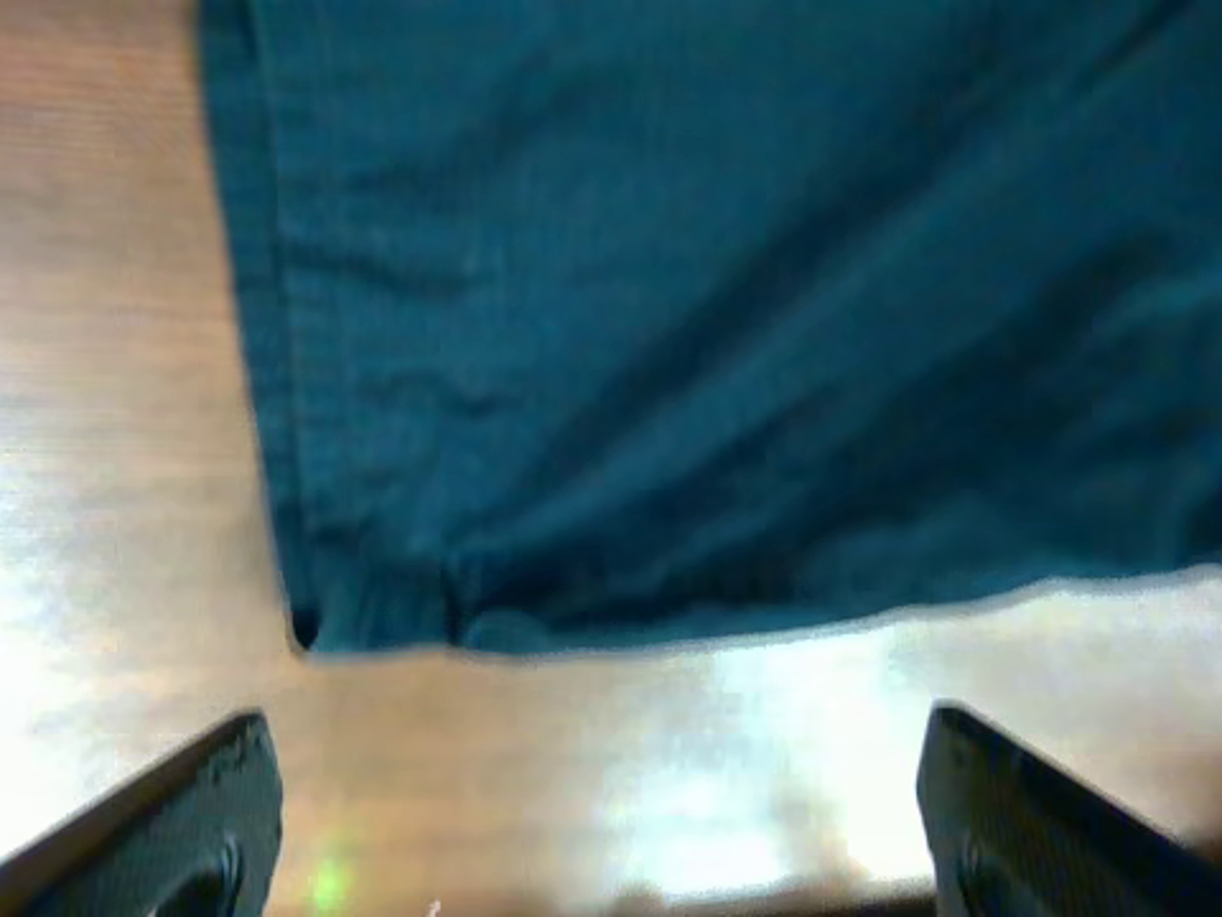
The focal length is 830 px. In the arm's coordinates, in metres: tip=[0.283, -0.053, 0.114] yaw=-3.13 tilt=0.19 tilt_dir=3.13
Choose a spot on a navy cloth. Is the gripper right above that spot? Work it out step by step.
Navy cloth: pixel (798, 314)
Going straight down, the gripper lands at: (510, 377)
Error right in the picture ~ 0.074 m
Error up in the picture ~ 0.011 m
Picture right, in the arm's axes = (cos(yaw), sin(yaw)) = (cos(-3.13), sin(-3.13)) = (-1.000, -0.012)
Picture up, in the arm's axes = (-sin(yaw), cos(yaw)) = (0.012, -1.000)
Move = error right * picture right + error up * picture up = 0.074 * (-1.000, -0.012) + 0.011 * (0.012, -1.000) = (-0.074, -0.012) m
Goal = tip + move = (0.283, -0.053) + (-0.074, -0.012) = (0.209, -0.065) m
Distance to move = sqrt((-0.074)**2 + (-0.012)**2) = 0.075 m
Lined up (within 0.02 m)? 0.075 >= 0.02, so no
